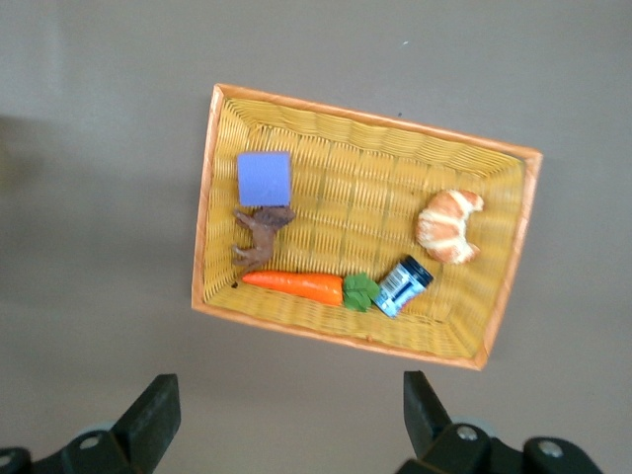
Give me the range from the camera to the basket at (367,170). [millimeters]
Roughly 507 millimeters.
I'd like to know the width of the basket at (367,170). [millimeters]
Roughly 394 millimeters.
